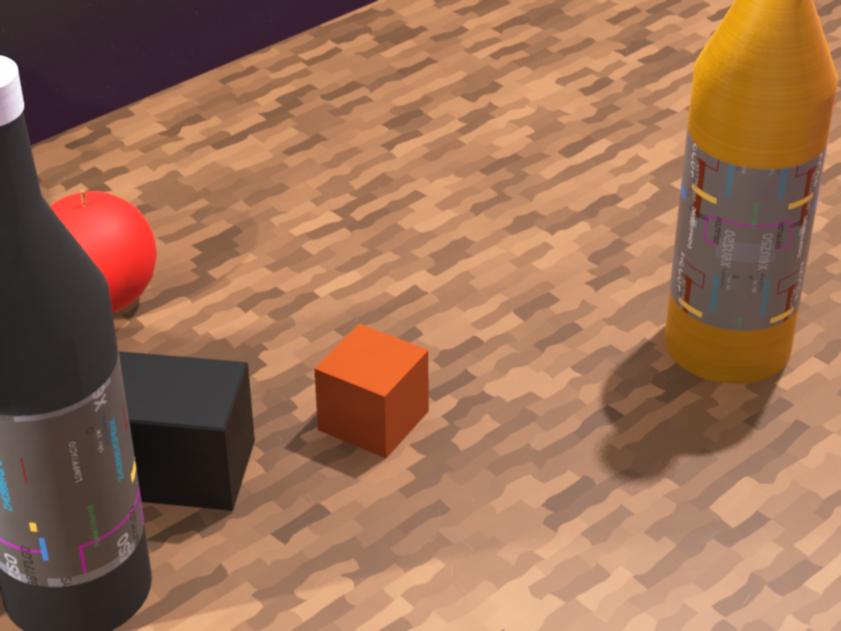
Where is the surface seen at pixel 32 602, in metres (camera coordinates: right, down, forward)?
(-0.189, 0.140, 0.821)

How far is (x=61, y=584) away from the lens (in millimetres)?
810

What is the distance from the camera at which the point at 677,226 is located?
963mm

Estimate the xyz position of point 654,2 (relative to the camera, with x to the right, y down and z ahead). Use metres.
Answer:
(0.188, -0.252, 1.354)

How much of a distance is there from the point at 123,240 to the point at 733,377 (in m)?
0.368

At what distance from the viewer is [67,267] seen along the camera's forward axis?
72.6 cm

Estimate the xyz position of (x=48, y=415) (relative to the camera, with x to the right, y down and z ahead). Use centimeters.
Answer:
(-16.4, 4.4, 74.5)

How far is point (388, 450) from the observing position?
36.91 inches

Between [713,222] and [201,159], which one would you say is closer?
[713,222]

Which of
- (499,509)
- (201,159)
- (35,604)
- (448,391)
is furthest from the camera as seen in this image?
(201,159)

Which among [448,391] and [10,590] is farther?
[448,391]

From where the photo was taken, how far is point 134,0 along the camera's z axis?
1.302 m

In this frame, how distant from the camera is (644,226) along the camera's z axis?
1.111m

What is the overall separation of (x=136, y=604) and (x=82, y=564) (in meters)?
0.053

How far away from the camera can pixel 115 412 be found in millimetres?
776

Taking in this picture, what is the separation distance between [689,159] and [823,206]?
9.34 inches

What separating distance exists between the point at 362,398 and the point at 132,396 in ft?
0.407

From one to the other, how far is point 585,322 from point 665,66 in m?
0.320

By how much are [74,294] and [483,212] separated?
0.444 metres

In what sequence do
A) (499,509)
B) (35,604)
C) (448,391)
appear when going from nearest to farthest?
(35,604)
(499,509)
(448,391)

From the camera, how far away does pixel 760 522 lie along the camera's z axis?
2.947 feet

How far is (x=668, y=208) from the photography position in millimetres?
1128

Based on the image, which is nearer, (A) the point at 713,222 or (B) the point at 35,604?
(B) the point at 35,604
